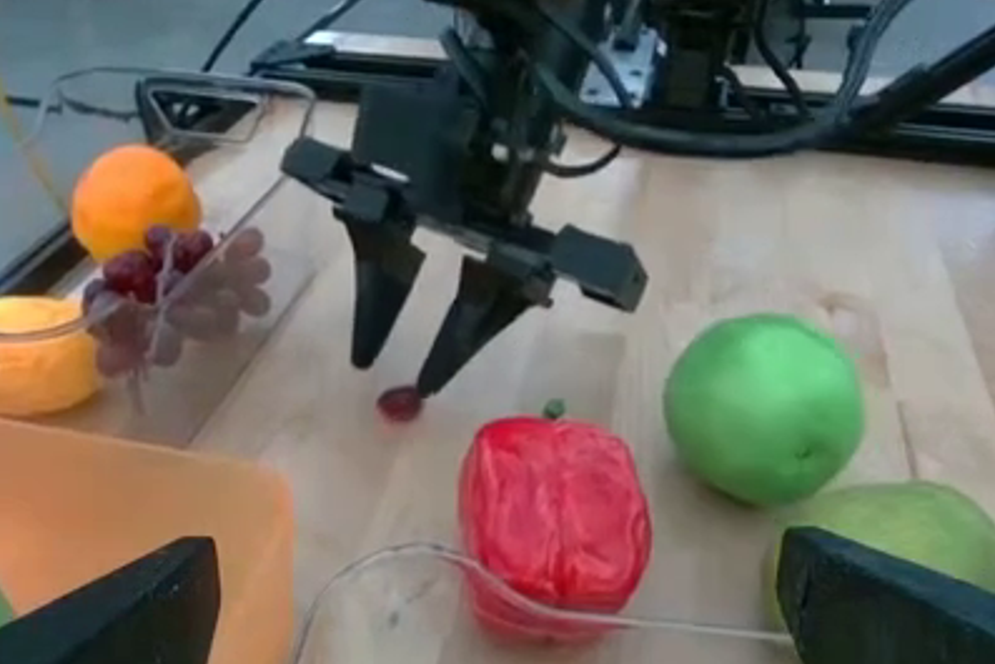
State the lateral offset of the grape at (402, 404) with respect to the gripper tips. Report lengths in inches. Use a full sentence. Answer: In the left-right direction, the grape at (402, 404) is displaced from the claw by 0.8 inches left.
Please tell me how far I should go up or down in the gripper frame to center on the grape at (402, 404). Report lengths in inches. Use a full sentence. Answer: The gripper's vertical error to the grape at (402, 404), expressed in its own frame, is 3.1 inches down.
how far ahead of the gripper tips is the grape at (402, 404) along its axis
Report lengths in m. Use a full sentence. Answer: The grape at (402, 404) lies ahead of the gripper tips, along the gripper axis, by 0.290 meters.
